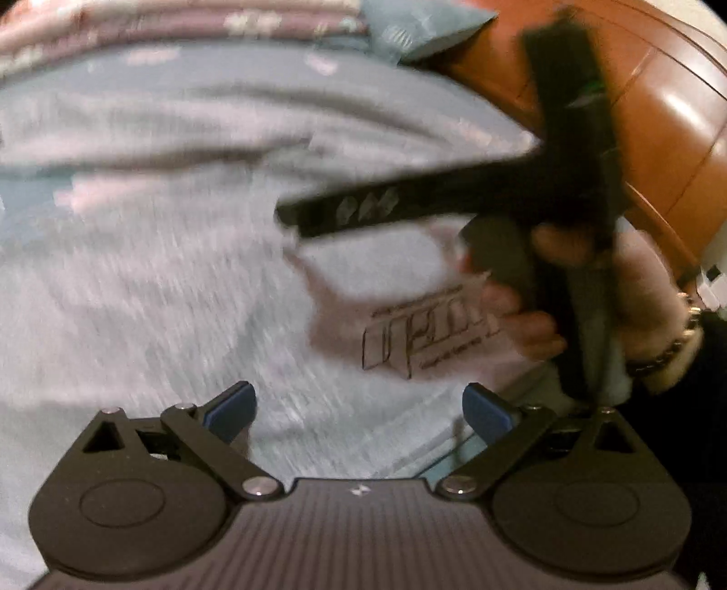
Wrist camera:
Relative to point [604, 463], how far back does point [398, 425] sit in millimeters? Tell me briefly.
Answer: About 106 mm further away.
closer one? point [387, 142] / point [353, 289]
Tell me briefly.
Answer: Pretty sure it's point [353, 289].
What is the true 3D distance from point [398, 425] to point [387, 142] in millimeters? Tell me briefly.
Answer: Close to 278 mm.
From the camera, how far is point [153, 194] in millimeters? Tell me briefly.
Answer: Somewhere near 208 mm.
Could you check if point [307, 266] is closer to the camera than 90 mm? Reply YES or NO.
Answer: NO
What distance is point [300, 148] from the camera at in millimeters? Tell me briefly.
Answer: Roughly 255 mm from the viewpoint.
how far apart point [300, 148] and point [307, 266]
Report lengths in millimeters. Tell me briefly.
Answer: My estimate is 115 mm.
